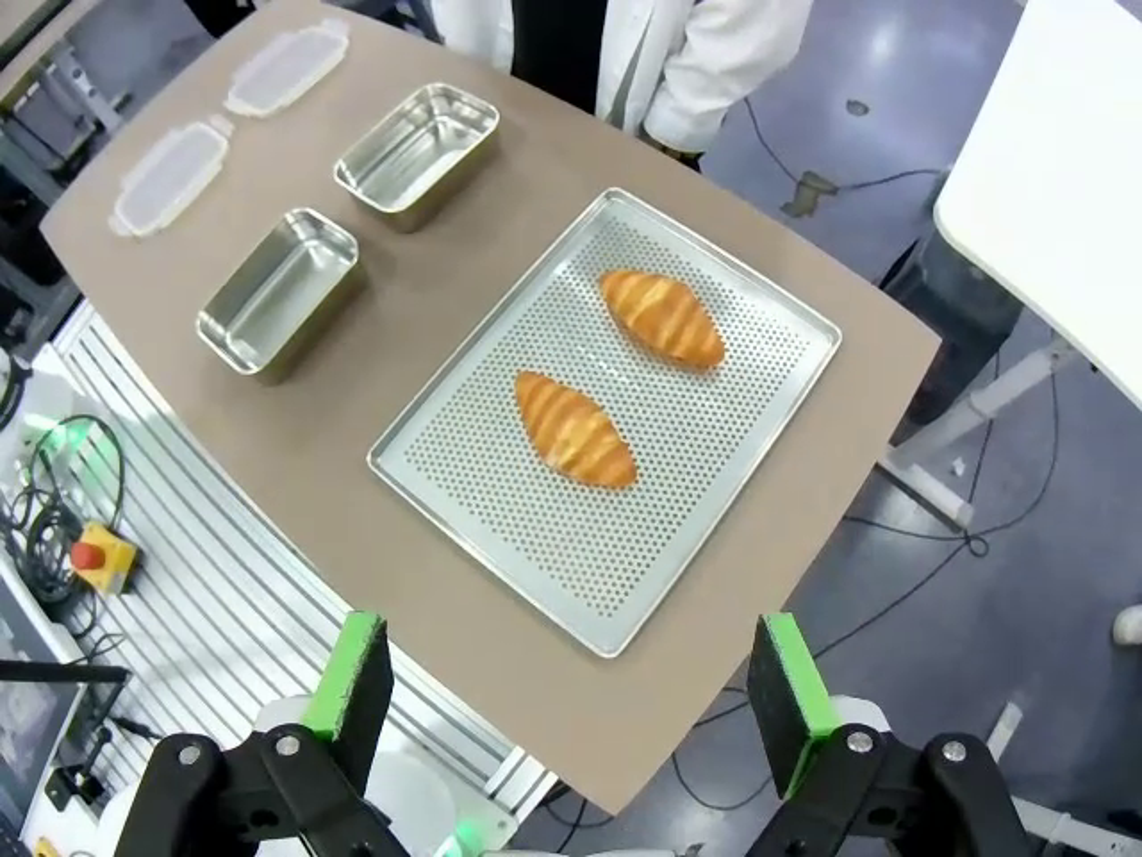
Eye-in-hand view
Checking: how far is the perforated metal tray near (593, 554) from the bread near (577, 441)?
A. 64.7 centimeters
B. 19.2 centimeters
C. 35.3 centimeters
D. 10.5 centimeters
D. 10.5 centimeters
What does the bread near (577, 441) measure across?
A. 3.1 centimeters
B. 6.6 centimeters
B. 6.6 centimeters
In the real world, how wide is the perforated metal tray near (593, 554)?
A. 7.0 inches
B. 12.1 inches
B. 12.1 inches
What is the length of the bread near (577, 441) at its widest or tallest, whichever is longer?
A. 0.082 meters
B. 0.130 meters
B. 0.130 meters
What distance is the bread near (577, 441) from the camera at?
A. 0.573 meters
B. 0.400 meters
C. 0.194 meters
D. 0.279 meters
A. 0.573 meters
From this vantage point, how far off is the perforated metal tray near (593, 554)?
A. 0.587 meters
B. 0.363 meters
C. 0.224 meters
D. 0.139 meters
A. 0.587 meters
